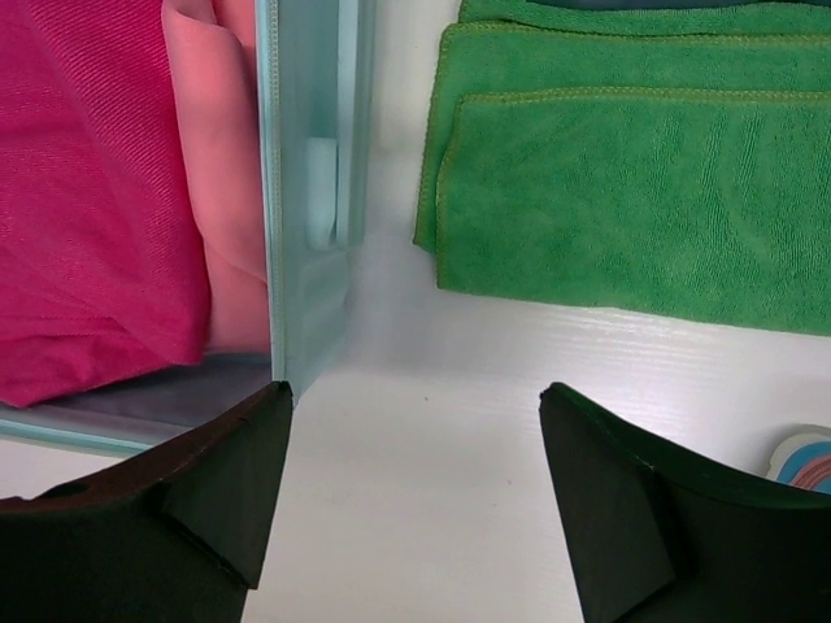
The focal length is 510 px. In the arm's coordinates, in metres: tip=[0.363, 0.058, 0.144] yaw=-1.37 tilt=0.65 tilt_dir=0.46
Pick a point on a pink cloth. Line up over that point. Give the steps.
Pink cloth: at (105, 295)
Where the gripper would land: (467, 295)
Gap right in the image ≈ -0.152 m
Gap up in the image ≈ 0.014 m
Image right, in the arm's axes = (cos(yaw), sin(yaw)) = (cos(-1.37), sin(-1.37)) = (0.199, -0.980)
Image up, in the arm's axes = (-sin(yaw), cos(yaw)) = (0.980, 0.199)
Move = gap right · image right + gap up · image up = -0.152 · (0.199, -0.980) + 0.014 · (0.980, 0.199) = (-0.017, 0.152) m
New position = tip + move = (0.363, 0.058) + (-0.017, 0.152) = (0.346, 0.210) m
Distance to move = √((-0.017)² + 0.152²) = 0.153 m
Lined up before moving (within 0.02 m)? 0.153 ≥ 0.02, so no
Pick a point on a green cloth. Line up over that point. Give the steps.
Green cloth: at (668, 201)
Where the gripper would land: (467, 295)
Gap right in the image ≈ 0.102 m
Gap up in the image ≈ 0.053 m
Image right, in the arm's axes = (cos(yaw), sin(yaw)) = (cos(-1.37), sin(-1.37)) = (0.199, -0.980)
Image up, in the arm's axes = (-sin(yaw), cos(yaw)) = (0.980, 0.199)
Move = gap right · image right + gap up · image up = 0.102 · (0.199, -0.980) + 0.053 · (0.980, 0.199) = (0.072, -0.089) m
New position = tip + move = (0.363, 0.058) + (0.072, -0.089) = (0.435, -0.031) m
Distance to move = √(0.072² + (-0.089)²) = 0.114 m
Lined up before moving (within 0.02 m)? 0.114 ≥ 0.02, so no
